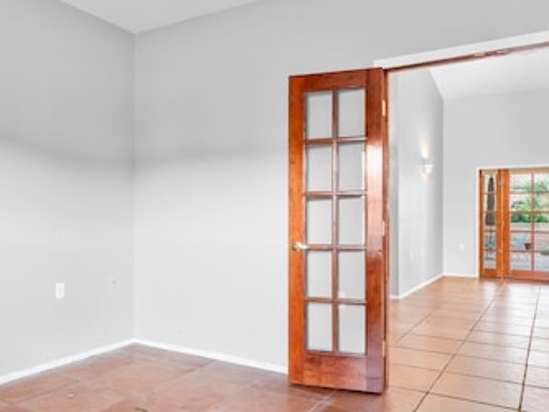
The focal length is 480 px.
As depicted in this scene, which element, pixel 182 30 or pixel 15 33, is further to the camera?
pixel 182 30

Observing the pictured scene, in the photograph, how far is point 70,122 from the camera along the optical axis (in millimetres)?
3847

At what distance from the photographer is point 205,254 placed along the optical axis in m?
4.06

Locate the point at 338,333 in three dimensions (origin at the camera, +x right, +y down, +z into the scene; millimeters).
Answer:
(450, 909, 3438)

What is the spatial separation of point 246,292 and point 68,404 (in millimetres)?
1496

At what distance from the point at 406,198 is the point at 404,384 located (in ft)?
13.3

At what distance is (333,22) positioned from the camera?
11.5 feet

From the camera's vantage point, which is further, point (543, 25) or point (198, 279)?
point (198, 279)

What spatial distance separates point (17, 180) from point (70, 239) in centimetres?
64

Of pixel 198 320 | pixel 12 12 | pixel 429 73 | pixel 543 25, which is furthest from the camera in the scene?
pixel 429 73

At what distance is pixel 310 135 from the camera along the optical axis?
354 centimetres

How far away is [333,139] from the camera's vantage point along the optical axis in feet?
11.2

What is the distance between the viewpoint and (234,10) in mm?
3926

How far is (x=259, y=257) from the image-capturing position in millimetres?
3788

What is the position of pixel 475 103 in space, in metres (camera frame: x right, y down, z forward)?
(3.65, -1.88, 9.03)

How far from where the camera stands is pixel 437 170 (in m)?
9.14

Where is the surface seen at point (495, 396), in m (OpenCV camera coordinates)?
(1.45, 1.26, 3.24)

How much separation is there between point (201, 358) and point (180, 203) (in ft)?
4.36

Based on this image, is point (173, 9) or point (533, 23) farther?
point (173, 9)

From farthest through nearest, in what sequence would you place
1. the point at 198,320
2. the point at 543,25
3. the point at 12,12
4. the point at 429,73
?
the point at 429,73 > the point at 198,320 > the point at 12,12 > the point at 543,25

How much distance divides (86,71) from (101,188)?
99cm

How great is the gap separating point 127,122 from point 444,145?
6700mm

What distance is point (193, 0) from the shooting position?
379 cm
